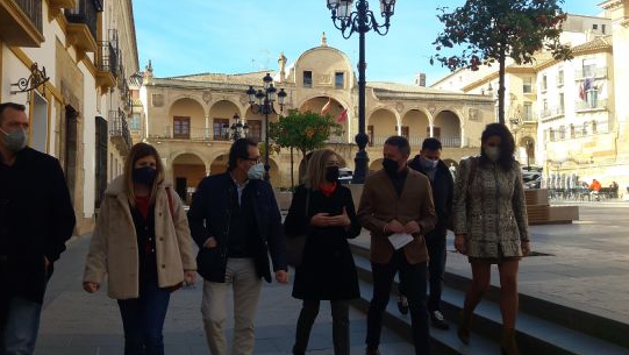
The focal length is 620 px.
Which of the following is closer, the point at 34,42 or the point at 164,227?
the point at 164,227

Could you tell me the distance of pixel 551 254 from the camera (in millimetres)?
8665

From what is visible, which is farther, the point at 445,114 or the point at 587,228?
the point at 445,114

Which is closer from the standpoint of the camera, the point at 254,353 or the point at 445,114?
the point at 254,353

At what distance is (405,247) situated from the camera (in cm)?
470

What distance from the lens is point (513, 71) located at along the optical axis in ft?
212

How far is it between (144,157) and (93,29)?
45.1 ft

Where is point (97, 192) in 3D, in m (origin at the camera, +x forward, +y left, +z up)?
(19.68, 6.95, -0.48)

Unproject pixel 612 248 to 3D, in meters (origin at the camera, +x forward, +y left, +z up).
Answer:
(9.27, -4.37, -1.04)

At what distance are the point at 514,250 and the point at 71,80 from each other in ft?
40.0

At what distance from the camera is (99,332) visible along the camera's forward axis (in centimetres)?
597

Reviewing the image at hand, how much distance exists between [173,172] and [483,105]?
27.3 m

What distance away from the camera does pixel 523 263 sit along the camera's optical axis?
7.73m

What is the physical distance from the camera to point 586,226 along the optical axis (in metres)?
13.9

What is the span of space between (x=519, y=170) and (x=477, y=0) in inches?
269

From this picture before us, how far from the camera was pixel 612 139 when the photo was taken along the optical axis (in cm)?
5286

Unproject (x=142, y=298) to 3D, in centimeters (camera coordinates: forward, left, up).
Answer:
(362, 101, -71)

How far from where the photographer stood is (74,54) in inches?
570

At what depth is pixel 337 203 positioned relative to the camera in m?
4.60

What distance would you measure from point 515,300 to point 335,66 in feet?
158

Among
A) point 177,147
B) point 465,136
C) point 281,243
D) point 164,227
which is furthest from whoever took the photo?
point 465,136

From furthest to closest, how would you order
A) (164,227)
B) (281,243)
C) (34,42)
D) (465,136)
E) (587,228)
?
(465,136) → (587,228) → (34,42) → (281,243) → (164,227)

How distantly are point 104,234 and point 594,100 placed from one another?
60.3 metres
